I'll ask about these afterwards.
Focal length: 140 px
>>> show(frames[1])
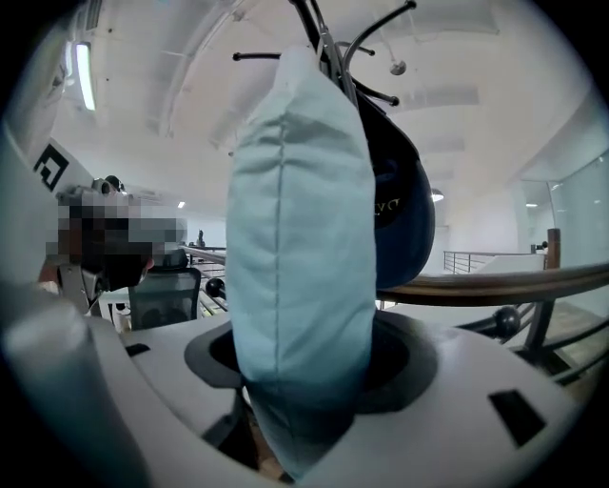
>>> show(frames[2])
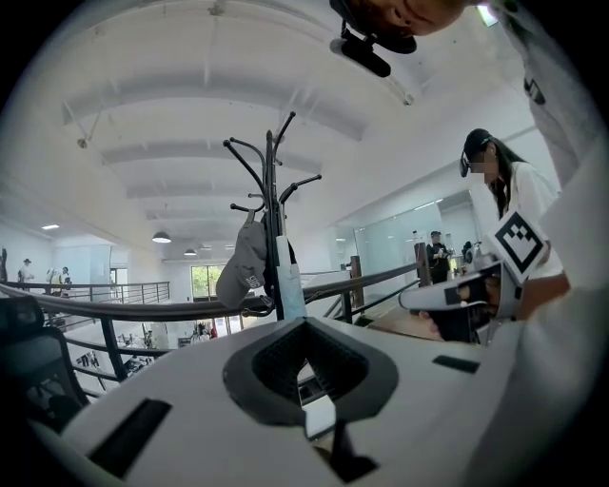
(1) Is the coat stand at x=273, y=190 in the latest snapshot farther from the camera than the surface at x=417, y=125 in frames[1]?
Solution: no
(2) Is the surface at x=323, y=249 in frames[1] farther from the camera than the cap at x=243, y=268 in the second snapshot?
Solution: no
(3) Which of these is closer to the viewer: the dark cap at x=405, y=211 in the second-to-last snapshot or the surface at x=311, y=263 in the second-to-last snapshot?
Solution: the surface at x=311, y=263 in the second-to-last snapshot
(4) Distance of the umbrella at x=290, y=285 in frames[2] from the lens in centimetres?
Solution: 35.6cm
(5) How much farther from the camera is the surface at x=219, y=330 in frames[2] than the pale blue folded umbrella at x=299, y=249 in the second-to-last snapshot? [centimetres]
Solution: 450.3cm
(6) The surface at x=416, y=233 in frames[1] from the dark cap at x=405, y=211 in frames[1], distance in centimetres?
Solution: 2.7cm
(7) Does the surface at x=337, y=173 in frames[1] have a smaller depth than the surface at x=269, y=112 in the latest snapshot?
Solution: yes
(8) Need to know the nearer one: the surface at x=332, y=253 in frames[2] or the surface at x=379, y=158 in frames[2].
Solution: the surface at x=379, y=158 in frames[2]
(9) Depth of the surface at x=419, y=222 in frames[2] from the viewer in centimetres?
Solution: 304.9cm
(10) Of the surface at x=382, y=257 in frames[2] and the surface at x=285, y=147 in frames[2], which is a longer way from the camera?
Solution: the surface at x=382, y=257 in frames[2]
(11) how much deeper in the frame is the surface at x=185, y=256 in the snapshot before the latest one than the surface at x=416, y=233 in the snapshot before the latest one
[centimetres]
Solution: 73.8cm
